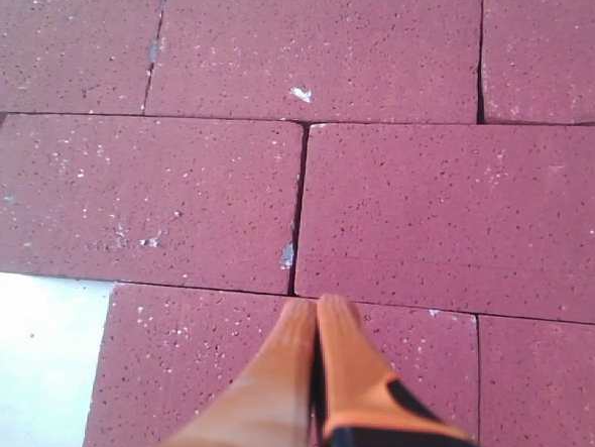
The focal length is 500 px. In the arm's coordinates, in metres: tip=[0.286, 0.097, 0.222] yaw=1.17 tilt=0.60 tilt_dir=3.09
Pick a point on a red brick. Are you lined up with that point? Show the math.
Red brick: at (384, 50)
Spot straight below the gripper: (384, 316)
Gap right in the image ≈ 0.001 m
Gap up in the image ≈ 0.181 m
Image right, in the arm's axes = (cos(yaw), sin(yaw)) = (cos(1.17), sin(1.17)) = (0.390, 0.921)
Image up, in the arm's axes = (-sin(yaw), cos(yaw)) = (-0.921, 0.390)
Move = gap right × image right + gap up × image up = 0.001 × (0.390, 0.921) + 0.181 × (-0.921, 0.390) = (-0.166, 0.072) m
Target = tip + move = (0.286, 0.097) + (-0.166, 0.072) = (0.120, 0.169) m
Length of the move = √((-0.166)² + 0.072²) = 0.181 m
Lined up (within 0.02 m)? 0.181 ≥ 0.02, so no
